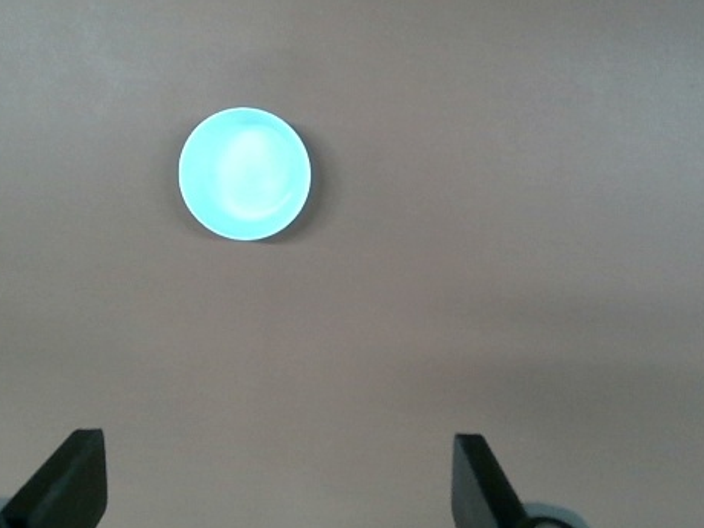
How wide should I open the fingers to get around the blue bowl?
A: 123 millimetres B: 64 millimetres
A
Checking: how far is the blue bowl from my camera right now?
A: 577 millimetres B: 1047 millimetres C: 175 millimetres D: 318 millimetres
A
